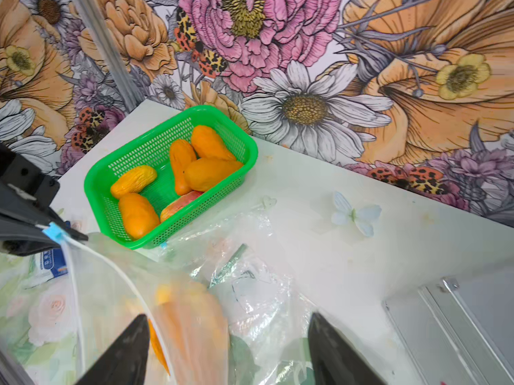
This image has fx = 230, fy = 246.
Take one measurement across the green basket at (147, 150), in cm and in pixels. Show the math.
Actual size ≈ 37.2 cm
Edge pixels: (98, 225), (235, 124)
Apparent size = √((235 − 98)² + (225 − 124)²) = 170 px
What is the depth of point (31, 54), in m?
0.570
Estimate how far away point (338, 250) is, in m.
0.479
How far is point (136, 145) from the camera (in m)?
0.581
